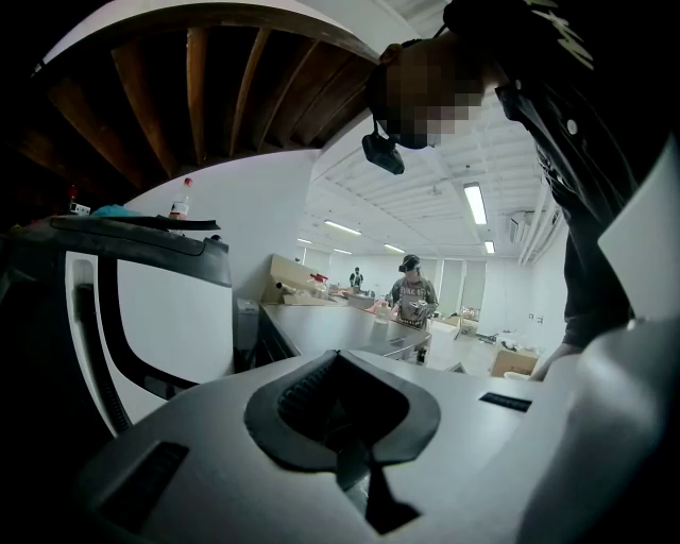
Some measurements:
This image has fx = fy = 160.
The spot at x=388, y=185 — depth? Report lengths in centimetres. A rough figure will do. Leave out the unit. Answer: 234
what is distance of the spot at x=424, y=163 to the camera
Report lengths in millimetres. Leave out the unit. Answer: 1649
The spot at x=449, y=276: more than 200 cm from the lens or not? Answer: Yes
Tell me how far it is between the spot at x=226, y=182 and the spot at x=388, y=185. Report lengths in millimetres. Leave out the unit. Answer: 2254
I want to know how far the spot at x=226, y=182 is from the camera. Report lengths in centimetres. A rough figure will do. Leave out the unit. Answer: 117
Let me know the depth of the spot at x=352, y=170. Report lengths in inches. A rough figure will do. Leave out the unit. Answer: 84
